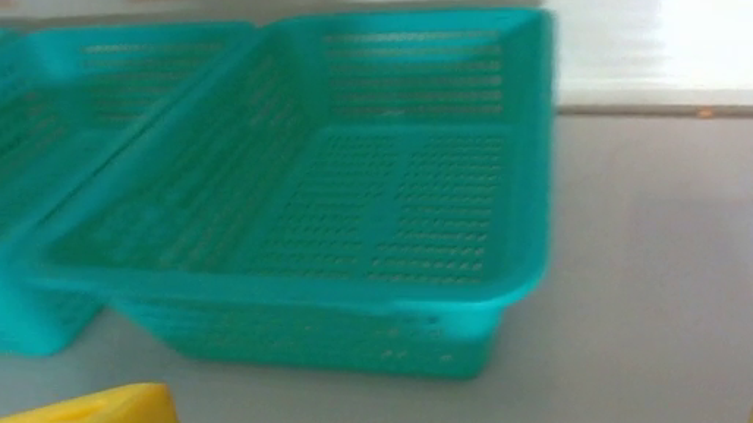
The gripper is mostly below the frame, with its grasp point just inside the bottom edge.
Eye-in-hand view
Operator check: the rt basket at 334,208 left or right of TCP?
Left
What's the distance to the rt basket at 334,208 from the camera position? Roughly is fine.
46 cm
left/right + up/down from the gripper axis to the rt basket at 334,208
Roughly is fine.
Left 10 cm; down 13 cm
